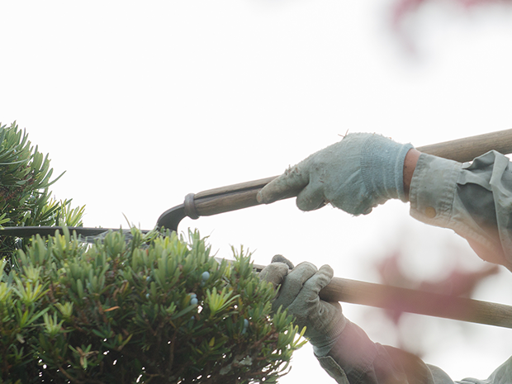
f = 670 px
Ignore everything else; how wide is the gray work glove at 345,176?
9.2 centimeters.
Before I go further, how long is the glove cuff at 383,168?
8.1 centimeters.
